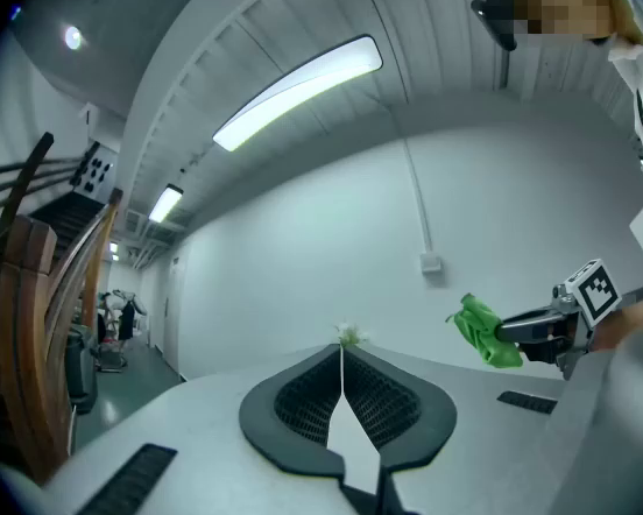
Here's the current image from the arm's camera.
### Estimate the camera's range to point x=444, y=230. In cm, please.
71.6 centimeters.

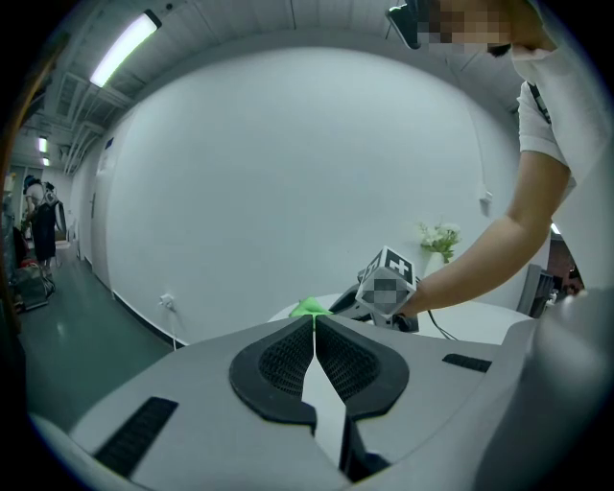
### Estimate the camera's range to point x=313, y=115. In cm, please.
52.8 centimeters.

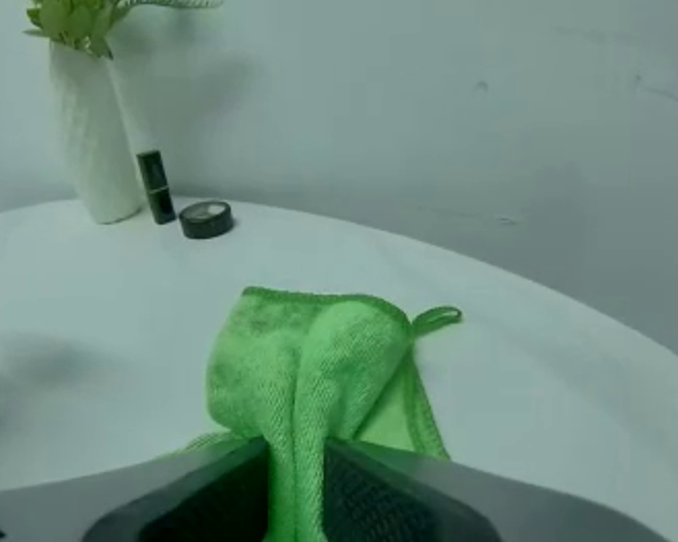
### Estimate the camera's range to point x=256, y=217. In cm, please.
30.4 centimeters.

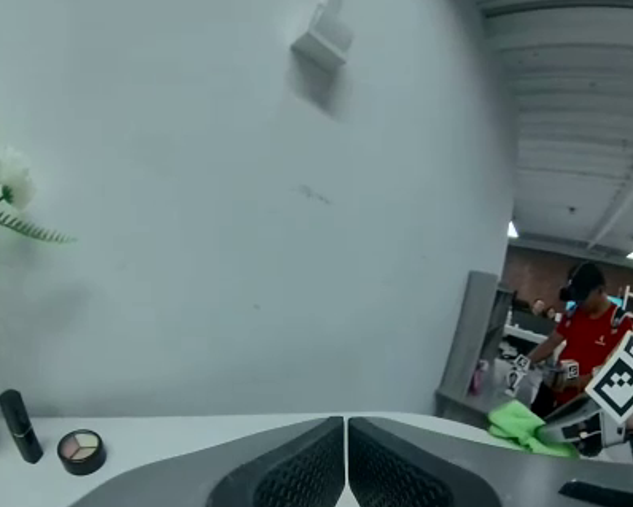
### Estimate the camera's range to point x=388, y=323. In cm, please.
59.5 centimeters.

